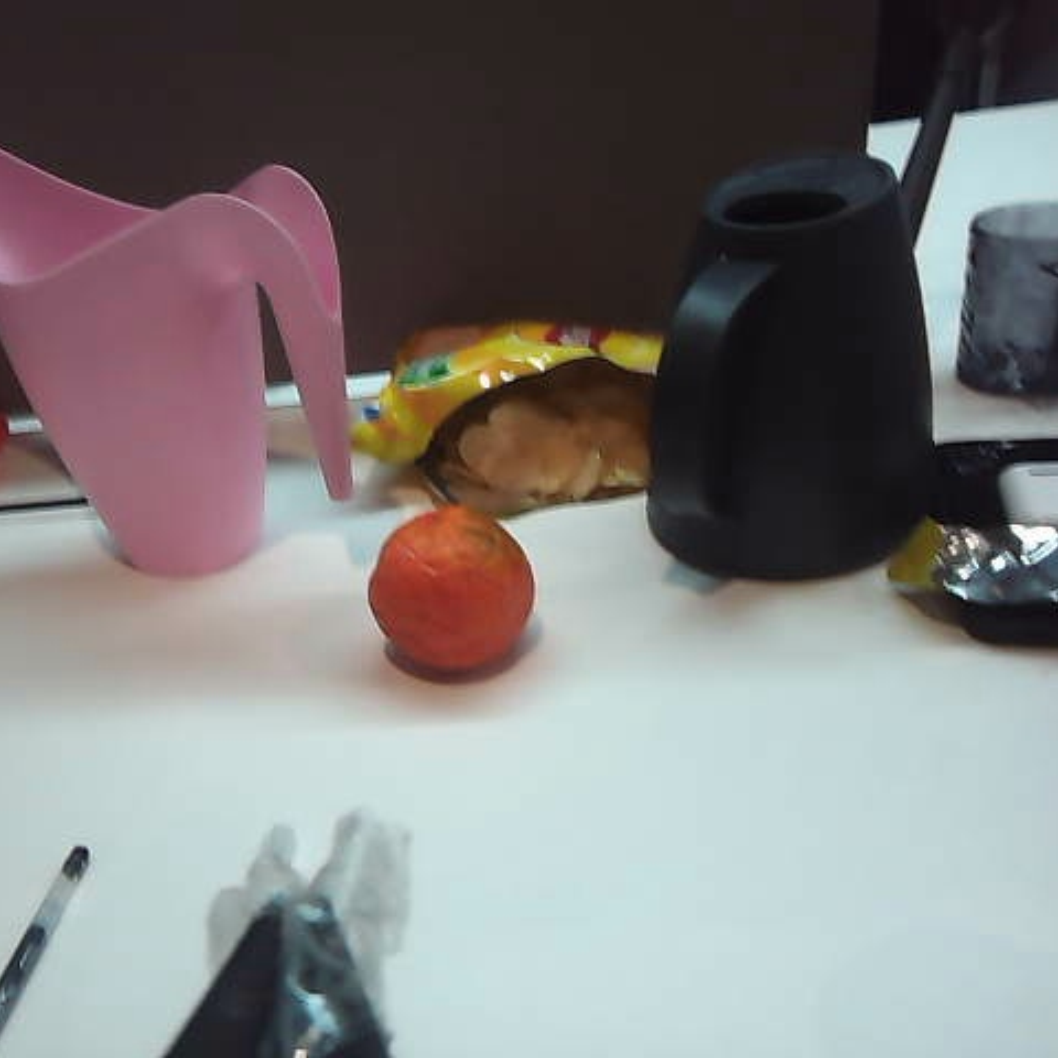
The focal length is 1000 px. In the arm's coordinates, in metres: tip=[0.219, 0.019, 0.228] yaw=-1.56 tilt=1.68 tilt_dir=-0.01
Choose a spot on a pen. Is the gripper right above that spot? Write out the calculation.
Pen: at (18, 968)
Where the gripper would land: below the picture
Offset right in the picture ≈ -0.158 m
Offset up in the picture ≈ 0.179 m
Picture right, in the arm's axes = (cos(yaw), sin(yaw)) = (cos(-1.56), sin(-1.56)) = (0.011, -1.000)
Picture up, in the arm's axes = (-sin(yaw), cos(yaw)) = (1.000, 0.011)
Move = offset right * picture right + offset up * picture up = -0.158 * (0.011, -1.000) + 0.179 * (1.000, 0.011) = (0.177, 0.160) m
Goal = tip + move = (0.219, 0.019) + (0.177, 0.160) = (0.396, 0.179) m
Length of the move = sqrt(0.177^2 + 0.160^2) = 0.239 m
Lined up (within 0.02 m)? 0.239 >= 0.02, so no
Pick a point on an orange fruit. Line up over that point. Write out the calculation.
Orange fruit: at (450, 583)
Where the gripper would land: below the picture
Offset right in the picture ≈ 0.007 m
Offset up in the picture ≈ 0.303 m
Picture right, in the arm's axes = (cos(yaw), sin(yaw)) = (cos(-1.56), sin(-1.56)) = (0.011, -1.000)
Picture up, in the arm's axes = (-sin(yaw), cos(yaw)) = (1.000, 0.011)
Move = offset right * picture right + offset up * picture up = 0.007 * (0.011, -1.000) + 0.303 * (1.000, 0.011) = (0.303, -0.004) m
Goal = tip + move = (0.219, 0.019) + (0.303, -0.004) = (0.522, 0.015) m
Length of the move = sqrt(0.303^2 + (-0.004)^2) = 0.303 m
Already lined up (within 0.02 m)? 0.303 >= 0.02, so no
